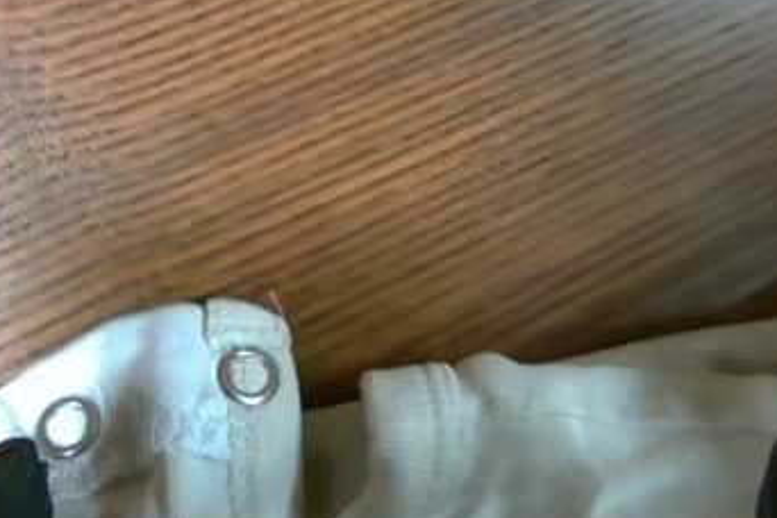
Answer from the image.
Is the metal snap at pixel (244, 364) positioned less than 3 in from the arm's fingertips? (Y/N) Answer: Y
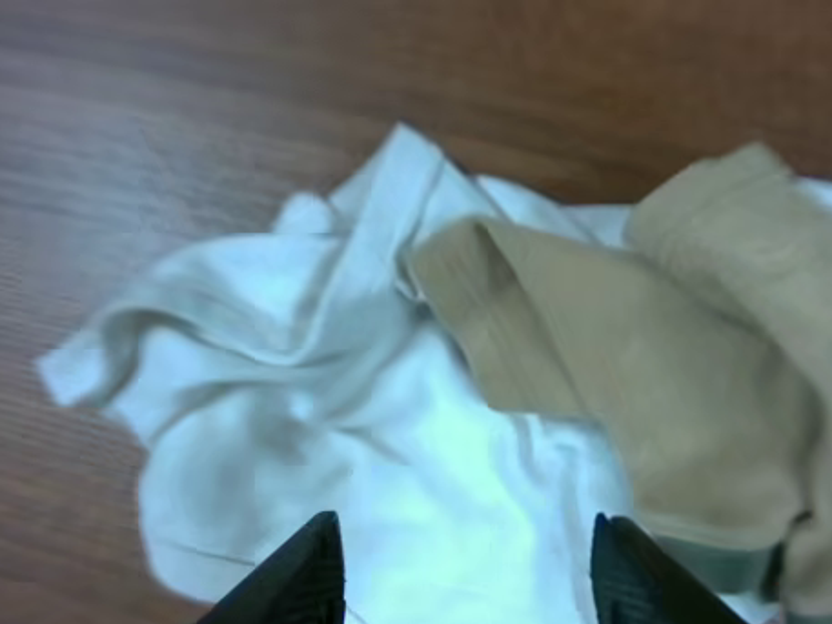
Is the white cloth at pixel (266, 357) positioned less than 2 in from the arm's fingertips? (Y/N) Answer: N
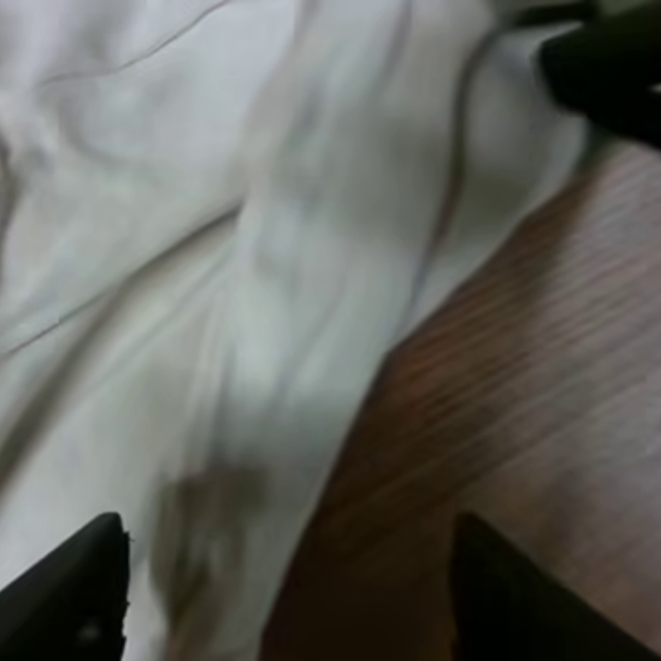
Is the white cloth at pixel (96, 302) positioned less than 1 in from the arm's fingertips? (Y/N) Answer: N
